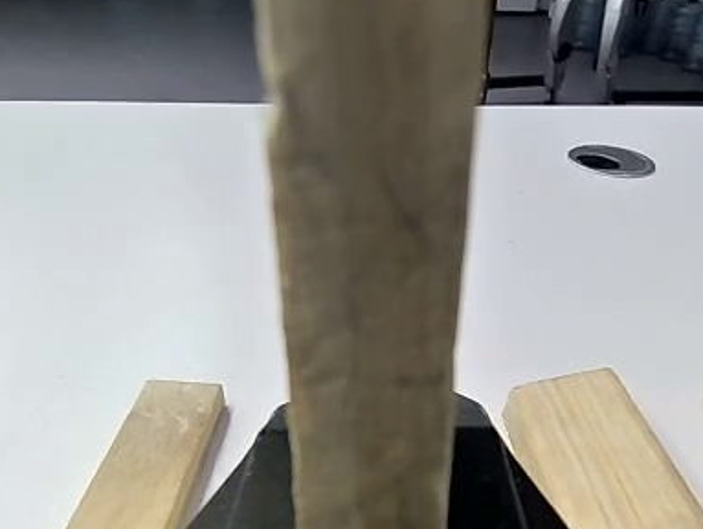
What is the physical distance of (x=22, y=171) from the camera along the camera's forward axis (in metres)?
0.364

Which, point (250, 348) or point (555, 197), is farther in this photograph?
point (555, 197)

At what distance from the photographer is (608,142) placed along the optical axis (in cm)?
43.0

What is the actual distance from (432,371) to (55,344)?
0.710 feet

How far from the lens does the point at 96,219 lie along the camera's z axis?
1.029ft

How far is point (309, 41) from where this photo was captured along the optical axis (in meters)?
0.042

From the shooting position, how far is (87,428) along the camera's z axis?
18.5 cm

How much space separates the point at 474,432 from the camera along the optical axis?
74 mm

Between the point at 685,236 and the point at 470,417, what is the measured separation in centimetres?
28.5

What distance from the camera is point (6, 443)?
18.0cm

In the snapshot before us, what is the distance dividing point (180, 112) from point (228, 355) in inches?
11.75

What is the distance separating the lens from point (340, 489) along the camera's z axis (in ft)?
0.161

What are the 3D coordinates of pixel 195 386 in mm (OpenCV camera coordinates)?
(-53, 42, 188)

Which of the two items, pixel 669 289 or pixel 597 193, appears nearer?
pixel 669 289

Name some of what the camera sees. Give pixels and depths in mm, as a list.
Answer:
- short wooden crossbar (373, 280): 45 mm

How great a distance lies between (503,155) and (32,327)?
1.010 feet

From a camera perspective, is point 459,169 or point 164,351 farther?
point 164,351

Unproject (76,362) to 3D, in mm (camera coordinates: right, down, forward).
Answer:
(-103, 38, 214)
